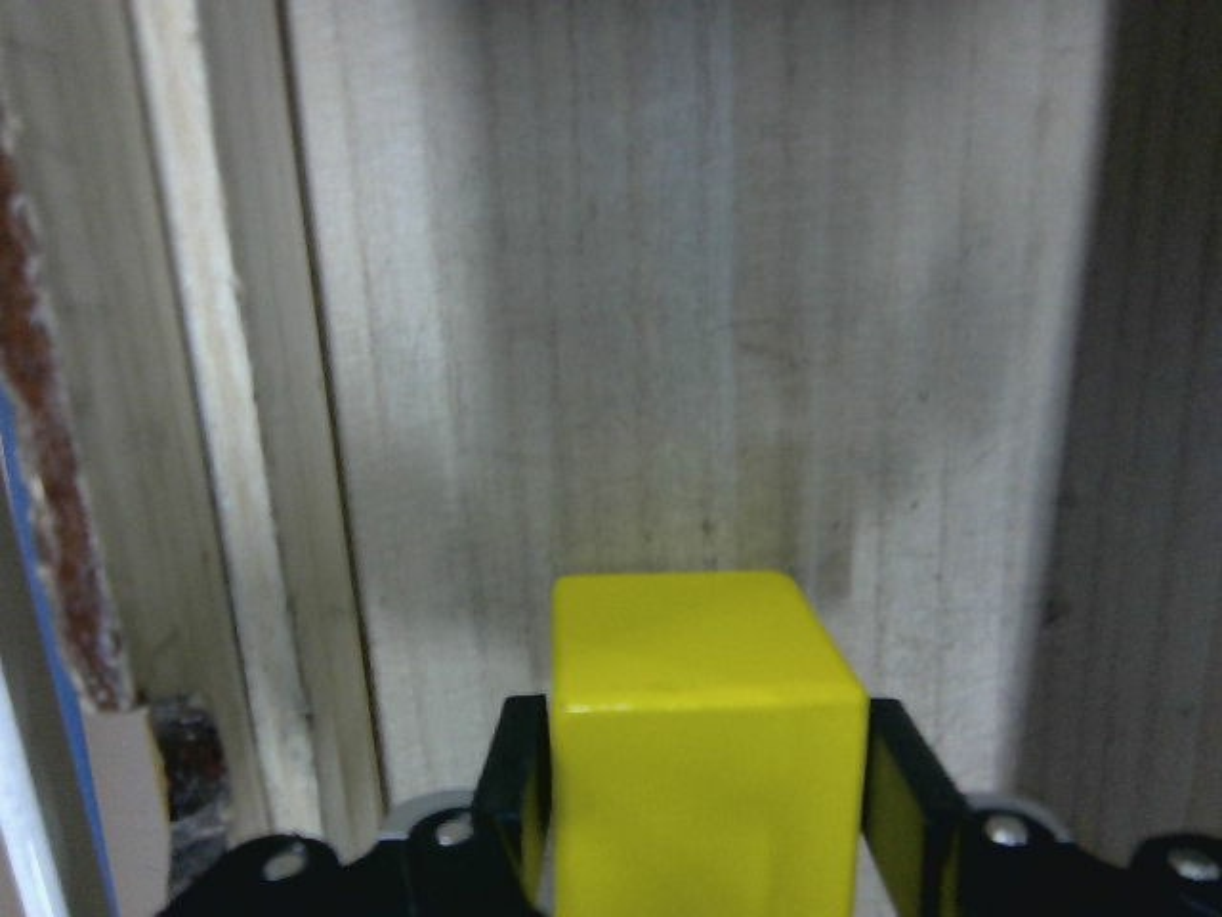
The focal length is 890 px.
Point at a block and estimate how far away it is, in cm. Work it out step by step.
Pixel: (711, 707)
Edges: (552, 745), (863, 745)
Span in the image = 863 - 552 = 311 px
Actual span ≈ 4.7 cm
Distance from the camera = focal length · actual span / span in the image = 890 · 4.7 / 311 = 13.5 cm
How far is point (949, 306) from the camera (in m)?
0.17
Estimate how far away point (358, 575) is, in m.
0.17
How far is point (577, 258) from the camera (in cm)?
16.1
